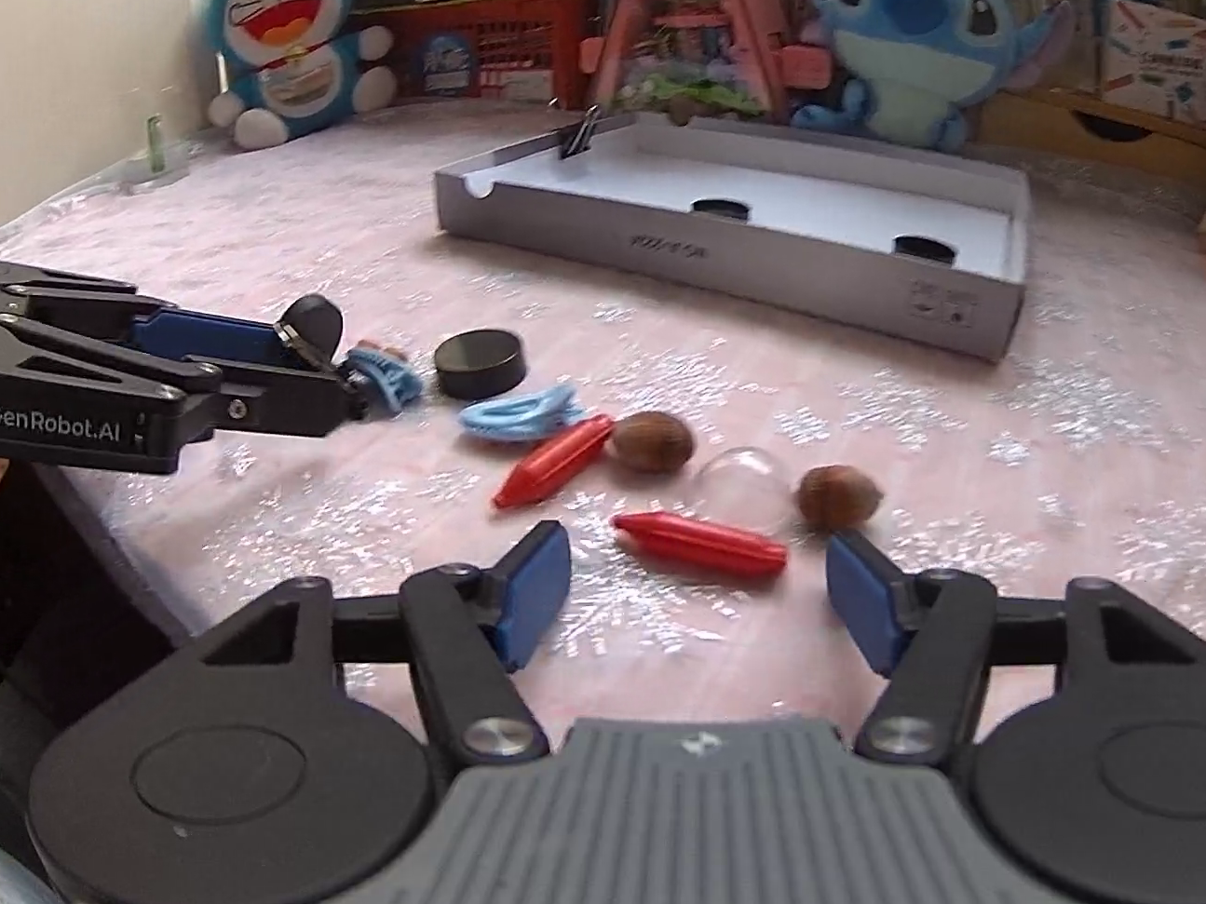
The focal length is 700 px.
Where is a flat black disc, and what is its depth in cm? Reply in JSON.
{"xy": [481, 365], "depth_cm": 22.9}
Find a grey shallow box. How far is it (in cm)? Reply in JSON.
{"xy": [741, 249], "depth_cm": 29.1}
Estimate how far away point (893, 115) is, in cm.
47.5
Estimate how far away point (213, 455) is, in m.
0.191
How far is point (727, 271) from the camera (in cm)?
29.8
